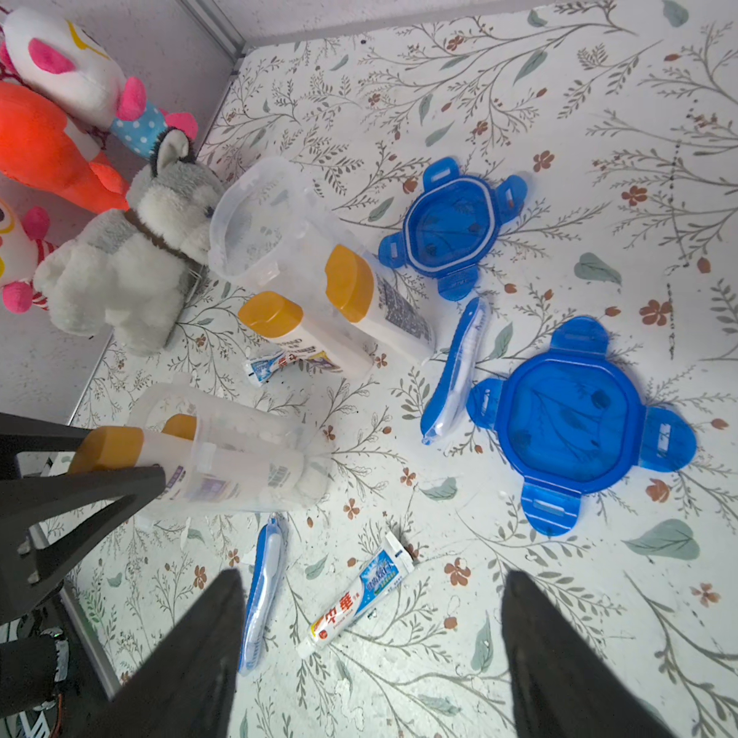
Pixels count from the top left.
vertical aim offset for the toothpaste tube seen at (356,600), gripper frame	down: 18.6 cm
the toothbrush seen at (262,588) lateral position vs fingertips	left: 9.2 cm
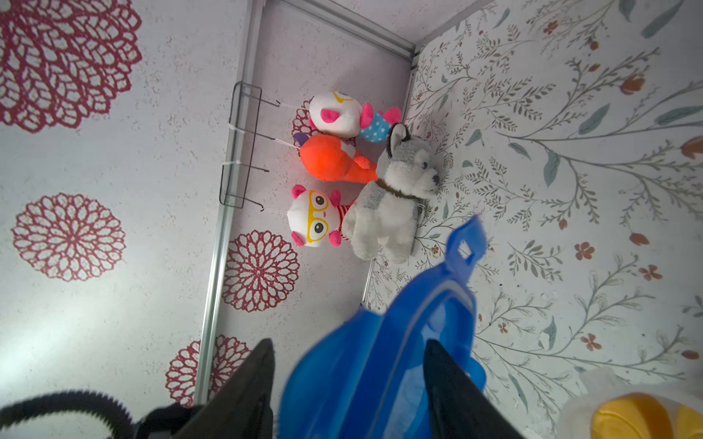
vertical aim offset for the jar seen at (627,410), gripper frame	down: 5.3 cm
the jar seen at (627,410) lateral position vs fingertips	right: 14.3 cm
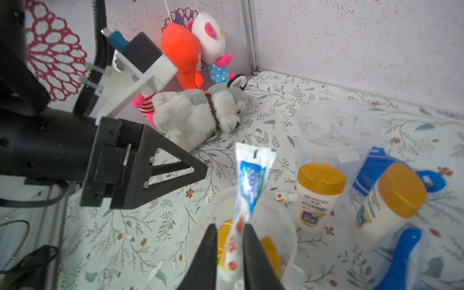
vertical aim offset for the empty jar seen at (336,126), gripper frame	up: 2.1 cm
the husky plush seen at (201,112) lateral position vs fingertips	left: 6.9 cm
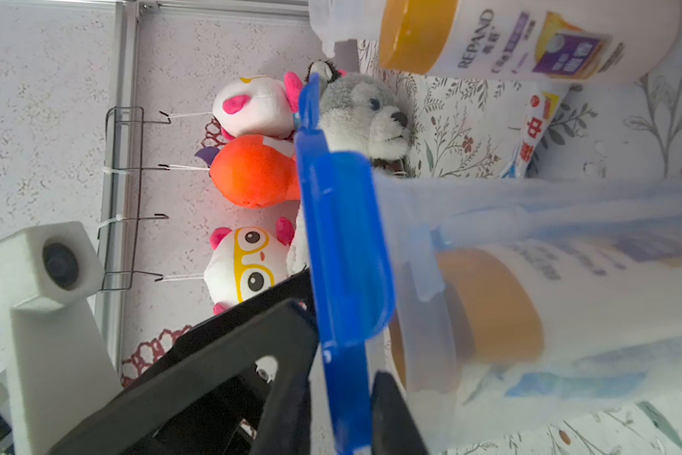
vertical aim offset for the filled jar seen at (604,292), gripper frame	up: 1.3 cm
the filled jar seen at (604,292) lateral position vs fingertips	right: 7.1 cm
